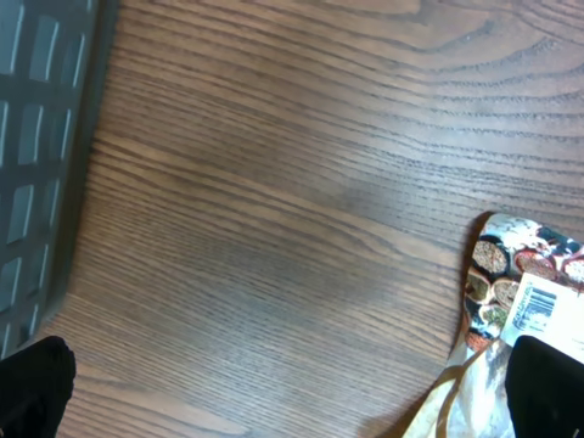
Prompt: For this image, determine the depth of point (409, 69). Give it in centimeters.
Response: ~21.9cm.

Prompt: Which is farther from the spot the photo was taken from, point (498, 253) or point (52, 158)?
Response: Point (498, 253).

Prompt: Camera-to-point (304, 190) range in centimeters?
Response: ~23.6cm.

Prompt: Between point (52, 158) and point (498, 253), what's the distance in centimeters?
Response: ~24.6cm.

